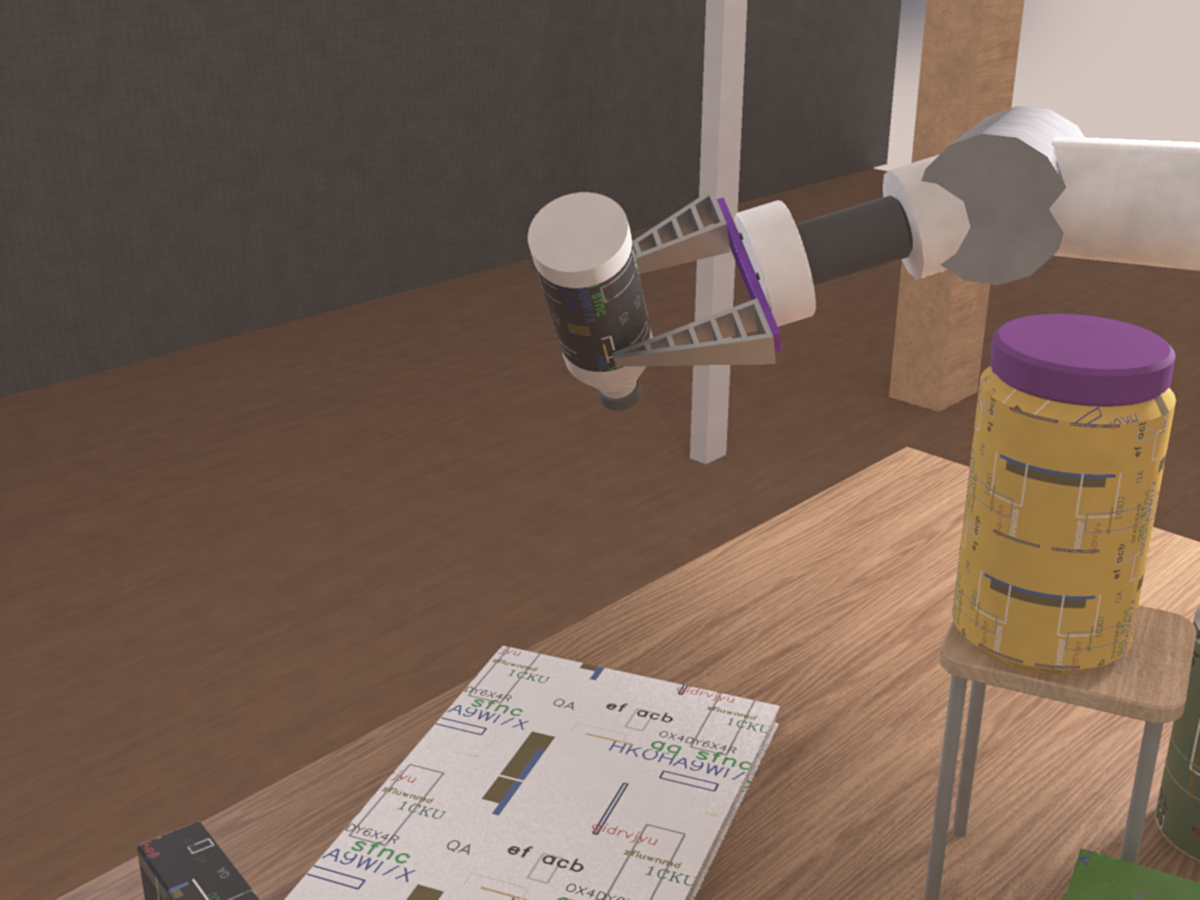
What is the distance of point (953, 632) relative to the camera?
2.031ft

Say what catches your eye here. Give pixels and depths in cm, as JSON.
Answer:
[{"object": "bottle", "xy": [592, 291], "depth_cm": 85.2}]

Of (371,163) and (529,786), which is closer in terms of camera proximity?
(529,786)

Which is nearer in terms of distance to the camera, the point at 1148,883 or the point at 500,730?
the point at 1148,883

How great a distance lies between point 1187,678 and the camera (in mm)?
588

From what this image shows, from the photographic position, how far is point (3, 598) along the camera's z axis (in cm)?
258.8

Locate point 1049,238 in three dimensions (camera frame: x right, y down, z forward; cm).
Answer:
(27.1, -12.7, 87.3)

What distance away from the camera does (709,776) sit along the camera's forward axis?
0.74 m

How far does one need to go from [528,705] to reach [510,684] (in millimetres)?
23

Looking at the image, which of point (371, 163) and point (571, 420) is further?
point (371, 163)

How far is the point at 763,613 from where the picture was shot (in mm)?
910

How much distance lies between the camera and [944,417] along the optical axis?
3.39m

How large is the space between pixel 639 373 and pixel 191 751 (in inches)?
58.21

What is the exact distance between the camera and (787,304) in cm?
89.8

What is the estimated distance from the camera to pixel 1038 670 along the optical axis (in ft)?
1.93

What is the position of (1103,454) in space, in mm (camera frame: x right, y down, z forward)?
(189, 2, 543)

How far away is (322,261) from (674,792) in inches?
135.81

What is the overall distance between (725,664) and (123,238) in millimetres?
3052
